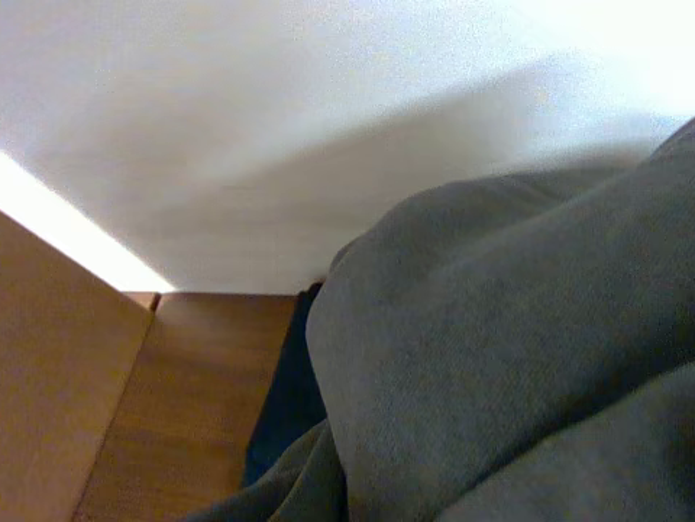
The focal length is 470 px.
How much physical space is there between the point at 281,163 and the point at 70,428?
32.3 centimetres

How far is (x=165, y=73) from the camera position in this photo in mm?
259

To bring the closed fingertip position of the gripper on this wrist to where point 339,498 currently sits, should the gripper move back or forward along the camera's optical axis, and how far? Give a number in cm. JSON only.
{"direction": "back", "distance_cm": 3.4}

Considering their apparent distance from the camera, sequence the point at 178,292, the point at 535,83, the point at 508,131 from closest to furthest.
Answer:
the point at 535,83, the point at 508,131, the point at 178,292

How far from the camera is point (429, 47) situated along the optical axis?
216mm

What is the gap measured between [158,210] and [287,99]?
0.181 metres

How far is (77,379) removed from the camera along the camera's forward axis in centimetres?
44.1

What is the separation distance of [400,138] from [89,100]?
189 millimetres

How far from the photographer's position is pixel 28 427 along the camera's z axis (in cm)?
39.9

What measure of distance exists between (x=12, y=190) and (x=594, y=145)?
1.373 feet

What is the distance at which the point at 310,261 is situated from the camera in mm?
418

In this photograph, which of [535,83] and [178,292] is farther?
[178,292]

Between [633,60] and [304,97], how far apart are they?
6.35 inches

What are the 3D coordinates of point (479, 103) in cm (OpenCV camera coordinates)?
(6.9, -8.1, 23.9)

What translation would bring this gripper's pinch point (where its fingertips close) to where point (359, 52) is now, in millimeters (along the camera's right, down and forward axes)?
(2, -134, 132)

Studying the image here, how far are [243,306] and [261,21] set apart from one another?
0.328m

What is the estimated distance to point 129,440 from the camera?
459mm

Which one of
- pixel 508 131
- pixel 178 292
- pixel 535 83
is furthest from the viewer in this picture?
pixel 178 292

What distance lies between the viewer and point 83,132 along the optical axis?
318 mm

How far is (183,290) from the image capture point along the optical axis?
0.529 metres

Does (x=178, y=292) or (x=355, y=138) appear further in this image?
(x=178, y=292)

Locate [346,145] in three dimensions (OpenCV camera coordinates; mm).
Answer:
(0, -69, 284)

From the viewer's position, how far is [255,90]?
259 mm

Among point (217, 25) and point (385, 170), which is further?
point (385, 170)

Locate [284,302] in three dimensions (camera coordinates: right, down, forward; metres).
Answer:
(-0.064, 0.042, 0.488)

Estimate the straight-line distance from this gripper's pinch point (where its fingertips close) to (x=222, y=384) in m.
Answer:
0.395

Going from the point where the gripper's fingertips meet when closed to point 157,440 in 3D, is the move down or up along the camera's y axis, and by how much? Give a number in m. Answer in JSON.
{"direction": "down", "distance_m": 0.135}
